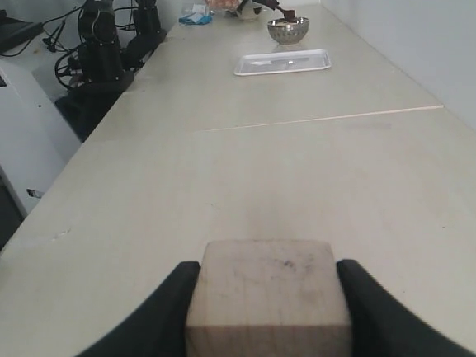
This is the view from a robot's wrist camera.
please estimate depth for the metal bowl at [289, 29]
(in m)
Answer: That's 1.301 m.
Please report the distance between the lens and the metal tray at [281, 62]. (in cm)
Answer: Depth: 115.5 cm.
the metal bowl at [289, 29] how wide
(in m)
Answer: Best guess: 0.078 m.
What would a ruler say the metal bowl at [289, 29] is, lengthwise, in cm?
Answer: around 12.6 cm
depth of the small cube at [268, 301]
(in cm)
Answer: 9.4 cm.
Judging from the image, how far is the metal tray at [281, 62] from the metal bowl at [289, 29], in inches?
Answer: 8.2 in or so.
